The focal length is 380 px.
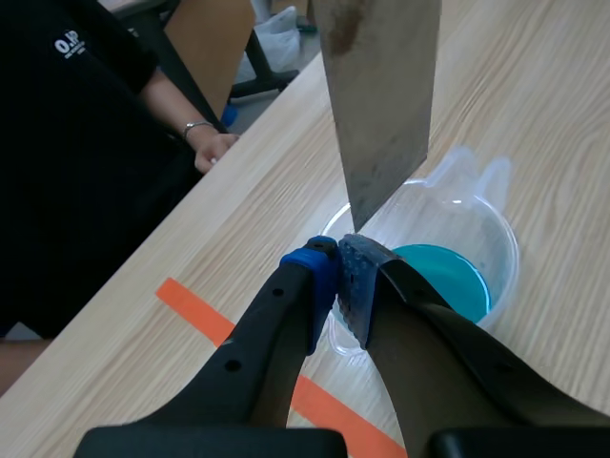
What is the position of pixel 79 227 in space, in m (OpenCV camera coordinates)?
(-0.302, -0.013, 0.492)

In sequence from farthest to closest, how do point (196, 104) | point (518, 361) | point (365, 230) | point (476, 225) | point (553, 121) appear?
1. point (196, 104)
2. point (553, 121)
3. point (365, 230)
4. point (476, 225)
5. point (518, 361)

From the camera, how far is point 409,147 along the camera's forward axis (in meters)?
0.137

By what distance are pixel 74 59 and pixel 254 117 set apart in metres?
1.256

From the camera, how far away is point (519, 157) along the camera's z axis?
0.293 metres

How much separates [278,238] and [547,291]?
20.2 cm

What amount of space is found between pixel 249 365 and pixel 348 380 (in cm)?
19.0

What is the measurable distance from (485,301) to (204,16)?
49.00 inches

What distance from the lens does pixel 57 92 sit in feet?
1.558

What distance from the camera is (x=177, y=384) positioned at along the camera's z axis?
27.7cm

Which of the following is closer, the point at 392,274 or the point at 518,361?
the point at 518,361

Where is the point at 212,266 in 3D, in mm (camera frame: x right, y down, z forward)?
(-85, 26, 334)

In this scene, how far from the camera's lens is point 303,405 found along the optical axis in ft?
0.785

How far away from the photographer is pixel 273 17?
1.836 m

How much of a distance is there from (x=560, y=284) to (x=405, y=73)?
19.5 centimetres

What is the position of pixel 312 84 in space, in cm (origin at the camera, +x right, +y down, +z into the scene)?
(0.5, -18.3, 44.8)

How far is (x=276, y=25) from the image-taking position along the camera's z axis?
5.978ft

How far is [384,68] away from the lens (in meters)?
0.097

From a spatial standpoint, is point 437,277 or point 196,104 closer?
point 437,277

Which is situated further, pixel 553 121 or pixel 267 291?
pixel 553 121

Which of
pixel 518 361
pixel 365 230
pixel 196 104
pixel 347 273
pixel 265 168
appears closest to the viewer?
pixel 518 361

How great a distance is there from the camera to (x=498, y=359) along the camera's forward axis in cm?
6.7

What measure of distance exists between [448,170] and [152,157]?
1.618 ft
